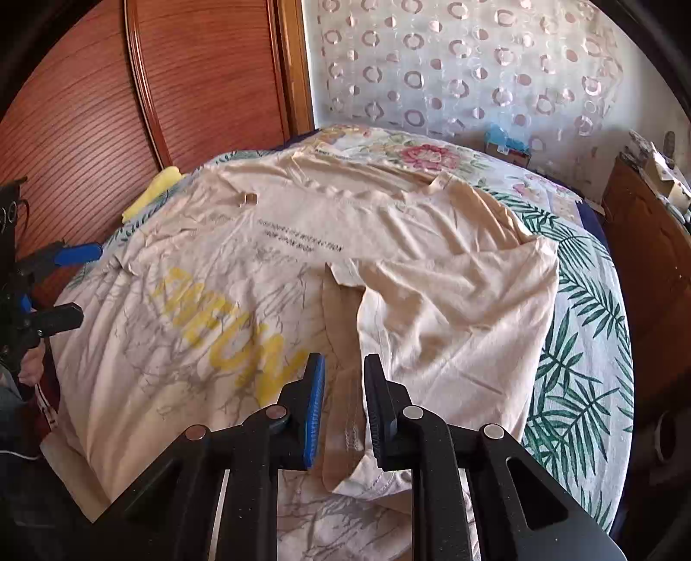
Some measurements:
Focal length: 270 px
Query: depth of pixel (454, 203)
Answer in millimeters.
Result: 272
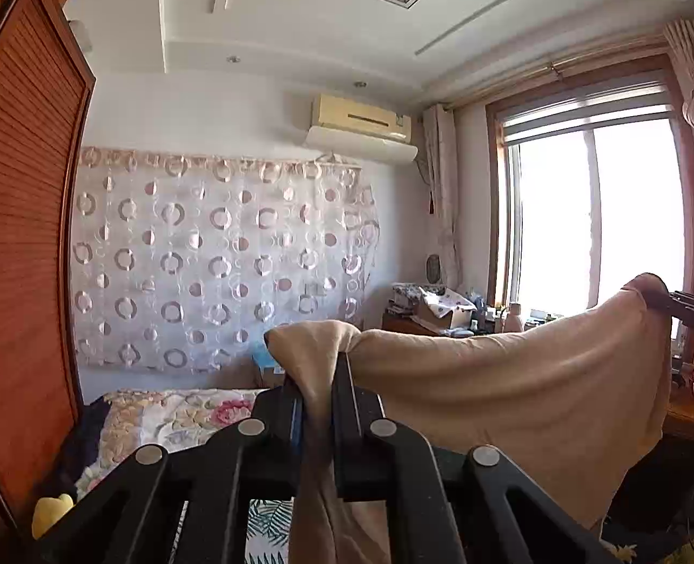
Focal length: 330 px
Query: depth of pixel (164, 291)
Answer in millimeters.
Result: 1885
